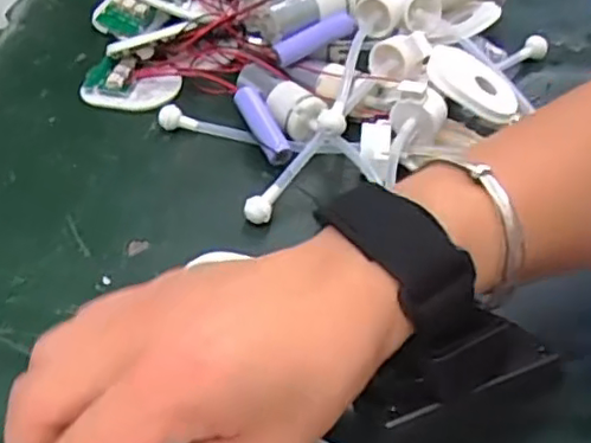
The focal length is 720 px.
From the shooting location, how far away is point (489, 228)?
0.234 m

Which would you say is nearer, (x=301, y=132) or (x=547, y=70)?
(x=301, y=132)

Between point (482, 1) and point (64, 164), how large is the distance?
28.1 cm

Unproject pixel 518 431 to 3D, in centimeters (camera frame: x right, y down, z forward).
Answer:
(9.0, 8.5, 28.5)

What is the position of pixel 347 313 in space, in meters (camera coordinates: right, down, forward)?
(0.016, 0.028, 0.216)

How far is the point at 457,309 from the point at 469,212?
32 mm

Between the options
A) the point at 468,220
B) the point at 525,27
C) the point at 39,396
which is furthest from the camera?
the point at 525,27

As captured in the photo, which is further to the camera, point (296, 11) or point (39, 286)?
point (296, 11)

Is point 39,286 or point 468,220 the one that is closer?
point 468,220

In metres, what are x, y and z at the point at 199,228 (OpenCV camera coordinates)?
(-0.050, 0.003, 0.374)

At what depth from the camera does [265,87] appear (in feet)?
1.396

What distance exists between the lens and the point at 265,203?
0.366m

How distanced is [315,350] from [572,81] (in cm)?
33.4

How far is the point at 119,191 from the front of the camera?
390mm

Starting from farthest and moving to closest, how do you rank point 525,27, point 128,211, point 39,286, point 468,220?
point 525,27 > point 128,211 > point 39,286 > point 468,220

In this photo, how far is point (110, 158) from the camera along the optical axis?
0.406 metres

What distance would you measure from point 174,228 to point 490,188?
183 millimetres

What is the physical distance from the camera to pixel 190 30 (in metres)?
0.449

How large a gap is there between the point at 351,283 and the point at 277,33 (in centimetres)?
24.4

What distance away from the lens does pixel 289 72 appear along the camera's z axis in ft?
1.428

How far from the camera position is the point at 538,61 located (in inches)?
18.14

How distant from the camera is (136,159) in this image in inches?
16.03

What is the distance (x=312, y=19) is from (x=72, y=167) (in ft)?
0.535
